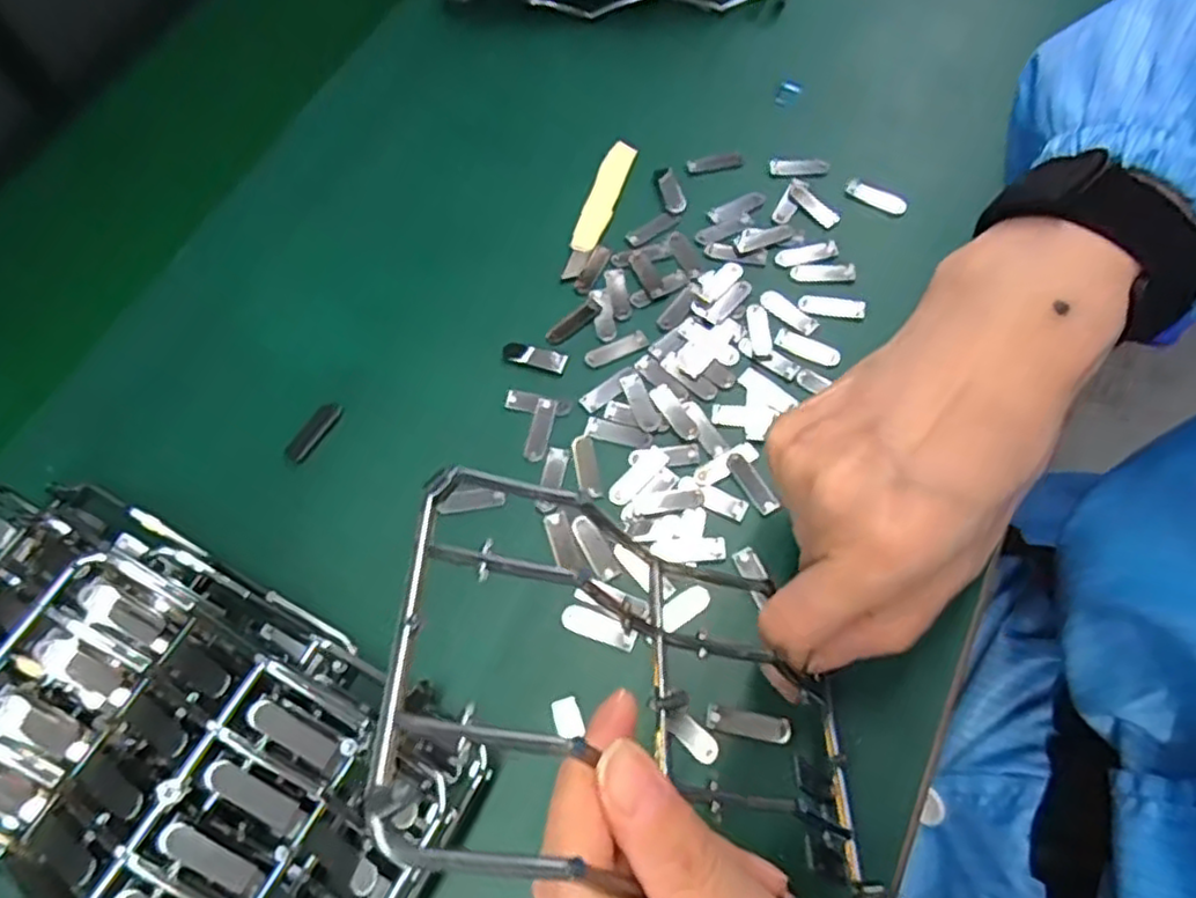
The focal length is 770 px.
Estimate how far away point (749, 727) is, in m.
0.26
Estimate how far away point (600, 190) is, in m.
0.36
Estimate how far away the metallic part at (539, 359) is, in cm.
33.1
